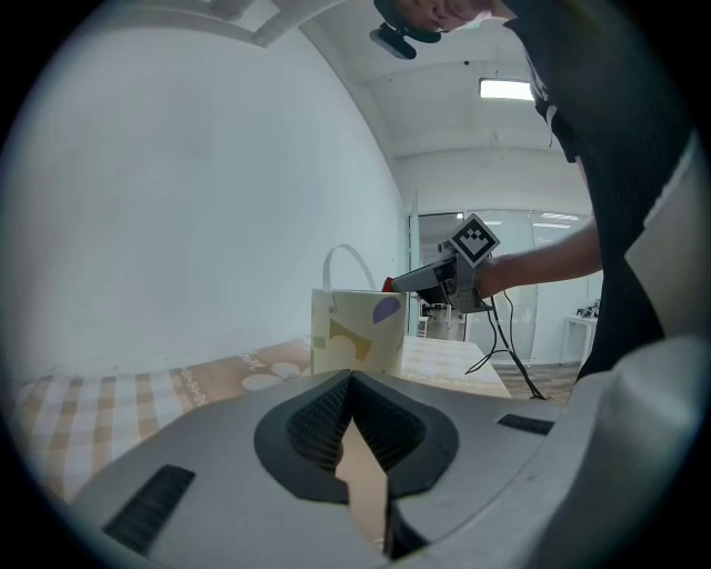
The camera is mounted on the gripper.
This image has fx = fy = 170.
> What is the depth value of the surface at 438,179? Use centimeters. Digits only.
234.0
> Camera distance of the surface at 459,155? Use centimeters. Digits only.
210.2
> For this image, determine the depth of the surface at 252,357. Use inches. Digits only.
14.5
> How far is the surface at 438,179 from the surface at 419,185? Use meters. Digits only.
0.329
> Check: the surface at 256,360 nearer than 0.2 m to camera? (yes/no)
No
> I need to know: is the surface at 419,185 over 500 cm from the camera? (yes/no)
No
